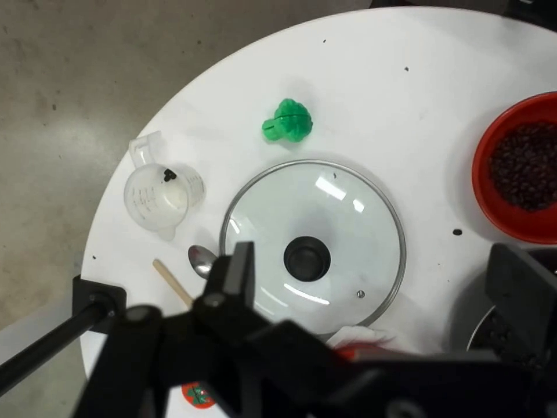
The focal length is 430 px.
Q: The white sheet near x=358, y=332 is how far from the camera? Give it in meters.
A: approx. 0.57 meters
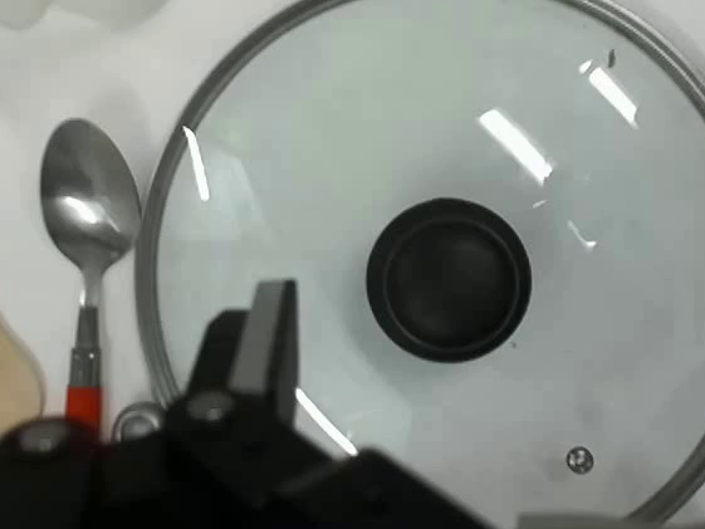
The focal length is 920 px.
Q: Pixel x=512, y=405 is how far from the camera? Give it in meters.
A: approx. 0.37 meters
